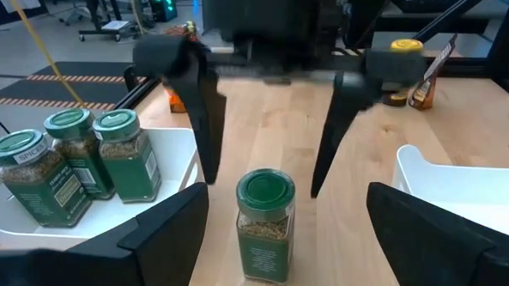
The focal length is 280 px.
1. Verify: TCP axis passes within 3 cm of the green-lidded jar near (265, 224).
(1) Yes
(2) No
2
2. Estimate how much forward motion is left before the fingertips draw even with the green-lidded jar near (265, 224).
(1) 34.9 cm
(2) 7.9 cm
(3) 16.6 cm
2
